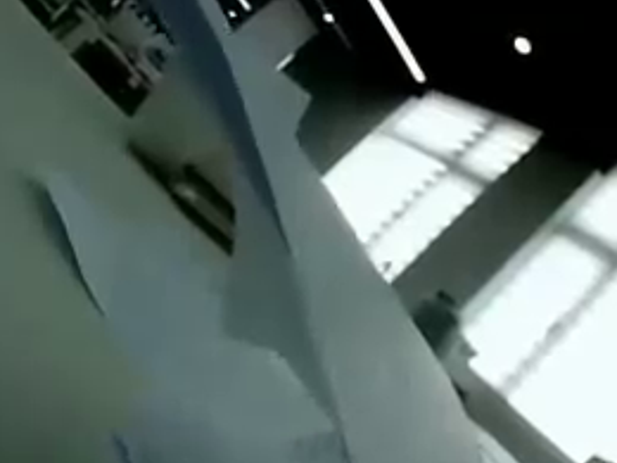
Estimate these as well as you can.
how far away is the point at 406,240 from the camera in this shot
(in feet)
12.4 feet or so.
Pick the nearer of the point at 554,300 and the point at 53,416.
It's the point at 53,416.
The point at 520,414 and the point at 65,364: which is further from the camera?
I think the point at 520,414.
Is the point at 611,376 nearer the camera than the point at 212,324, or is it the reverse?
The point at 212,324 is in front.
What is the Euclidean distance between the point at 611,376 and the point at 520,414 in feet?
They're about 1.8 feet apart.
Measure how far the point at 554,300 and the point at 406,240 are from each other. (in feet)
Estimated: 4.3 feet.
